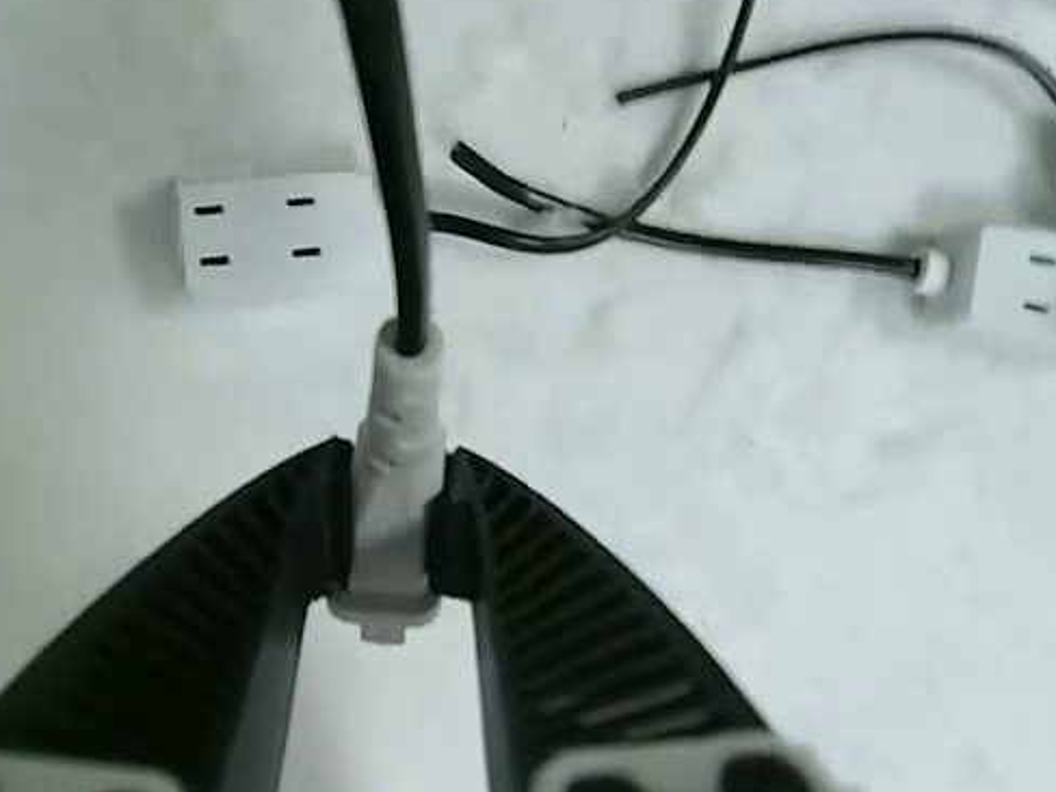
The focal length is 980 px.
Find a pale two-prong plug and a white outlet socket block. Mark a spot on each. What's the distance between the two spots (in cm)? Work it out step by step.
Pale two-prong plug: at (394, 481), depth ≈ 12.5 cm
White outlet socket block: at (273, 232), depth ≈ 24.0 cm
Difference in the image plane ≈ 5.4 cm
Depth difference = 24.0 - 12.5 = 11.5 cm
Straight-line distance = √(difference in the image plane² + depth difference²) = √(5.4² + 11.5²) = 12.7 cm
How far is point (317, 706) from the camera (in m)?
0.245
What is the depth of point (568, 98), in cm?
25.7
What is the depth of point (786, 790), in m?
0.073
